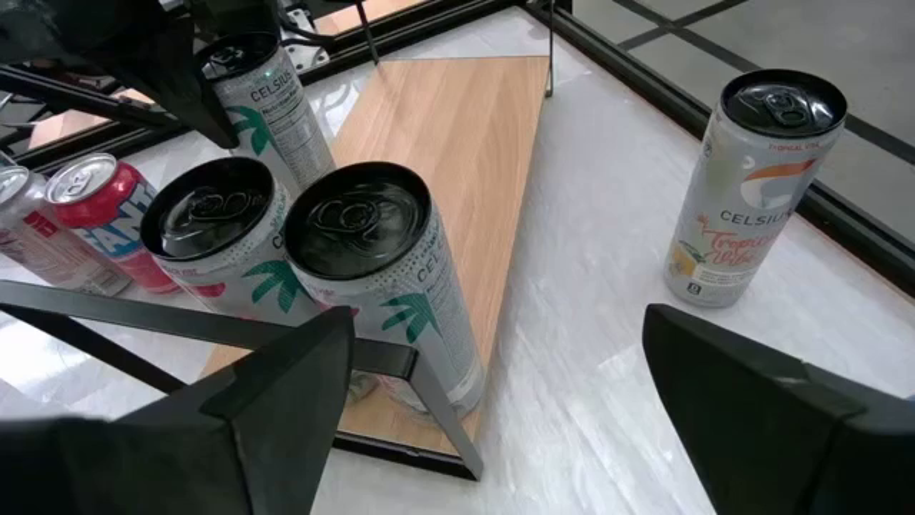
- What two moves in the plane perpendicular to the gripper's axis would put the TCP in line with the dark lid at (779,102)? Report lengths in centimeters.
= 15.5 to the right, 4.7 up
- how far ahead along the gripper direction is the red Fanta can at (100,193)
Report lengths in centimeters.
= 23.6
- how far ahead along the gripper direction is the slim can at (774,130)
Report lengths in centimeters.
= 13.2
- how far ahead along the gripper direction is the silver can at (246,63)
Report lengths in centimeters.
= 16.2
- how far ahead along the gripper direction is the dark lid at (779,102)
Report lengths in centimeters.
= 15.0
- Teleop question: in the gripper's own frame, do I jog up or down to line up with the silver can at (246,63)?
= up
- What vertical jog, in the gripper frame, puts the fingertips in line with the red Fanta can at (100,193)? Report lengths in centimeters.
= 2.1 down
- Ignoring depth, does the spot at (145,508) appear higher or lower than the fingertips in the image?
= lower
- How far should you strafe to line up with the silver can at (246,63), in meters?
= 0.119 to the left
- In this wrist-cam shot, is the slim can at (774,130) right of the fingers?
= yes
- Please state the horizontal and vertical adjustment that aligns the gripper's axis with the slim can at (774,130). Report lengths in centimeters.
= 14.4 to the right, 3.4 up
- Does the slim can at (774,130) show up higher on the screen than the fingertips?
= yes
